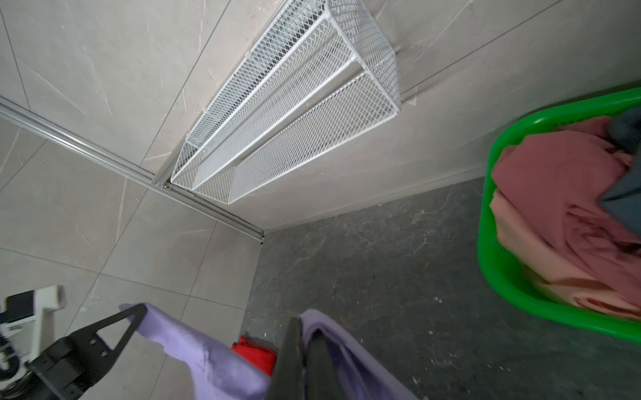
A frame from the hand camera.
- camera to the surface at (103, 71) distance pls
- Roughly 420 millimeters.
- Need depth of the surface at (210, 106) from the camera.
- It's 401 millimeters away.
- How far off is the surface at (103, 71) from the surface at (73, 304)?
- About 538 millimeters.
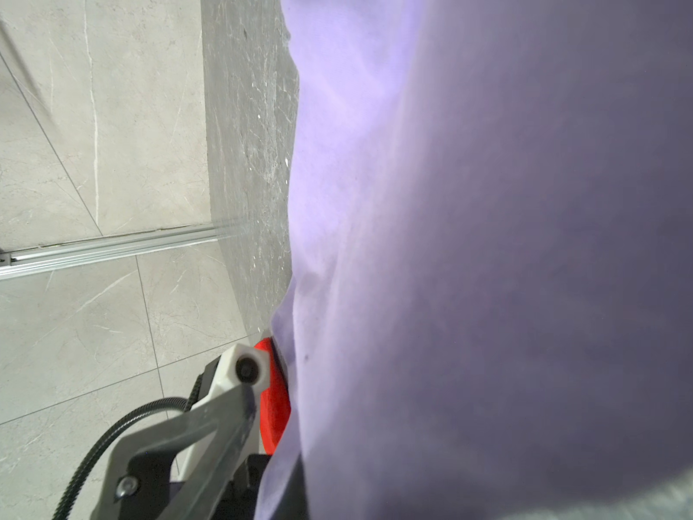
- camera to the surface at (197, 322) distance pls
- Roughly 690 millimeters.
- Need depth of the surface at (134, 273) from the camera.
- It's 689 millimeters away.
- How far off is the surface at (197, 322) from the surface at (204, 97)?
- About 453 millimeters.
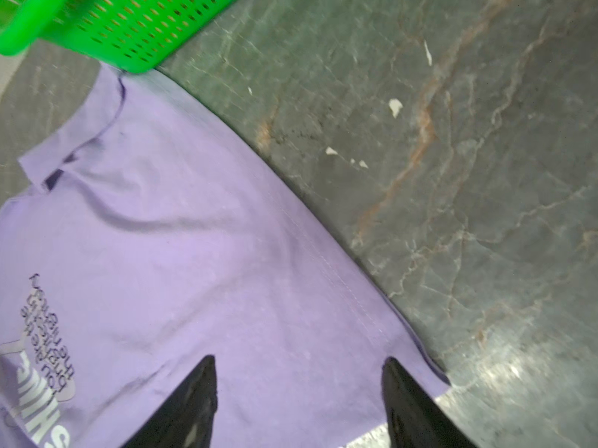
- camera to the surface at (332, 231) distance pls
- Roughly 173 millimeters.
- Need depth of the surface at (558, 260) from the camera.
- It's 127 millimeters away.
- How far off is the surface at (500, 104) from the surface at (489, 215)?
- About 58 millimeters.
